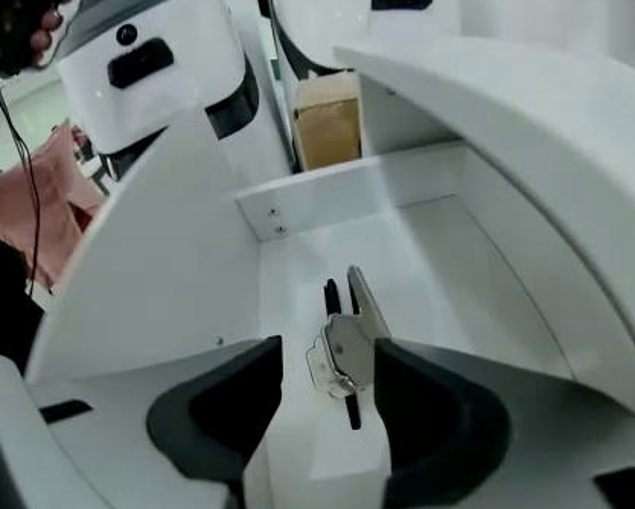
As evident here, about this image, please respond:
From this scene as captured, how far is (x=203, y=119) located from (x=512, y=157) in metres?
0.26

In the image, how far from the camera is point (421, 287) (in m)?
0.23

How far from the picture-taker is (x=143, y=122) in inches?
17.43

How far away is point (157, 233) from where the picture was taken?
0.402 feet

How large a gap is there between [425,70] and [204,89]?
2.030 feet

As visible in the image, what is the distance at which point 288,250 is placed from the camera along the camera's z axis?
28.8 centimetres

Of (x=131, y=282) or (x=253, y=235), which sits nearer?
(x=131, y=282)

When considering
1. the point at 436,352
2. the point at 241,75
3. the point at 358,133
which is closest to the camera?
the point at 436,352

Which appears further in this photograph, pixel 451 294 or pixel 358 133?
pixel 358 133

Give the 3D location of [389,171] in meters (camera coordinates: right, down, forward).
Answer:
(0.086, -0.098, 0.253)

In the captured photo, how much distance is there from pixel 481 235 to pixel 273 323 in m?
0.26

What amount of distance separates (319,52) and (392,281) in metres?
0.58

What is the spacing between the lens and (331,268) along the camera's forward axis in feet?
0.86

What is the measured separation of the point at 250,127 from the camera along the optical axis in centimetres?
60.2

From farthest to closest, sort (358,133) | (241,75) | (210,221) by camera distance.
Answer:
(241,75) > (358,133) > (210,221)

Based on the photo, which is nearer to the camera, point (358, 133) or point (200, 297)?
point (200, 297)

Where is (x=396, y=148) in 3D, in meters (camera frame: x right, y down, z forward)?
(0.095, -0.125, 0.246)

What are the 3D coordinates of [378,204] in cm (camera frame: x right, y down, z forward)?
(7.9, -6.3, 28.5)

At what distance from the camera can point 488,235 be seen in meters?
0.24

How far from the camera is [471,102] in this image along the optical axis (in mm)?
52

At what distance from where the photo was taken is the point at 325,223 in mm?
295

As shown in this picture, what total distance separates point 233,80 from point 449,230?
2.087 feet

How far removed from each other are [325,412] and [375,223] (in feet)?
0.71
